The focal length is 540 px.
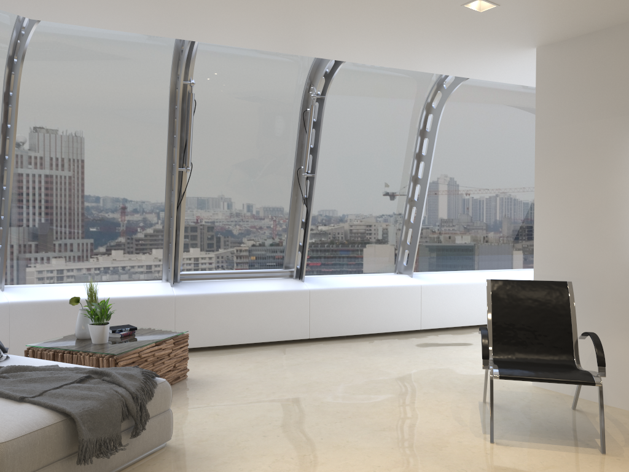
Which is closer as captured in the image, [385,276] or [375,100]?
[375,100]

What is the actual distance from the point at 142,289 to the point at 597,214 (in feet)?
14.4

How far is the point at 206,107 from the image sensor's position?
19.1 feet

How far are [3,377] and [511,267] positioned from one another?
6.96 metres

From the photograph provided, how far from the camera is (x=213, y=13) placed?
3.95 m

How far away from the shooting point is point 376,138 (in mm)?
6692

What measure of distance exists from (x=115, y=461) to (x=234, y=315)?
3102mm

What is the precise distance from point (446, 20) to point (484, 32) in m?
0.43

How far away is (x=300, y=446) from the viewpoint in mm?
3375

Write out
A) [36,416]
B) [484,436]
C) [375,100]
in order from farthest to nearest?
1. [375,100]
2. [484,436]
3. [36,416]

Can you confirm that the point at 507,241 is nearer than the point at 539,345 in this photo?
No

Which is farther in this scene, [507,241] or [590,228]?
[507,241]

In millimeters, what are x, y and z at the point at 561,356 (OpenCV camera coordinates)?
(1778, 863, 3917)

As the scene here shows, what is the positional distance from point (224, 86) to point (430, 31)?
2.41 m

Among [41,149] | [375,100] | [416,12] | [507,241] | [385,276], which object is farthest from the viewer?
[507,241]

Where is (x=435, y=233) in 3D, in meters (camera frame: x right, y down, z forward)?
(1.65, -0.04, 7.46)

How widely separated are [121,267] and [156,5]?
3107 millimetres

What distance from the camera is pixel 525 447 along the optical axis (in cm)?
338

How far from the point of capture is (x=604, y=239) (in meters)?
4.21

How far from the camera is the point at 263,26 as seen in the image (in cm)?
420

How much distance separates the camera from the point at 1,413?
2.63m

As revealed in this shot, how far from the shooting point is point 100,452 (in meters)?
2.85

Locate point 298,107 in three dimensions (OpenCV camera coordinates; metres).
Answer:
(-0.18, -1.47, 6.20)
